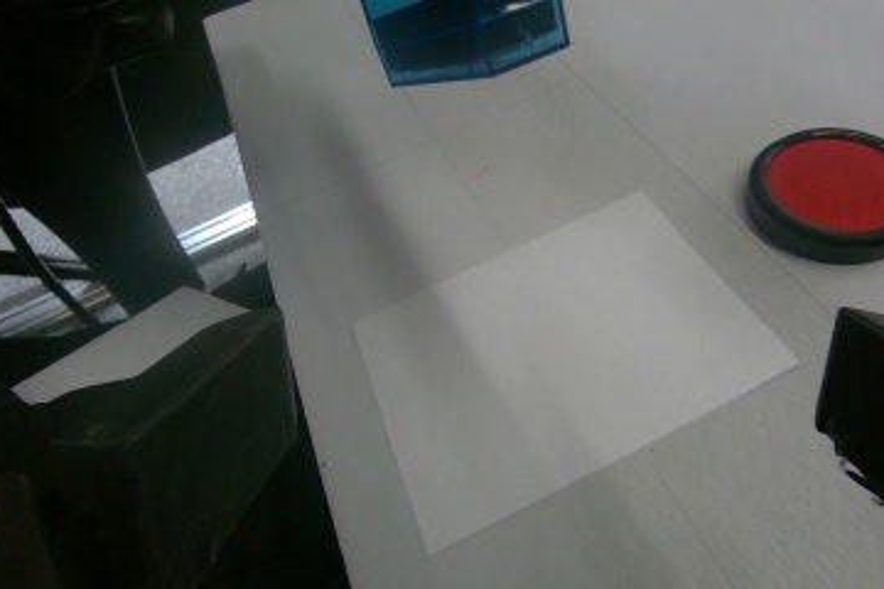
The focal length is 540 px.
Judging from the image, the paper at (561, 354) is about 15 centimeters long.
The paper at (561, 354) appears at a camera distance of 21 centimeters.
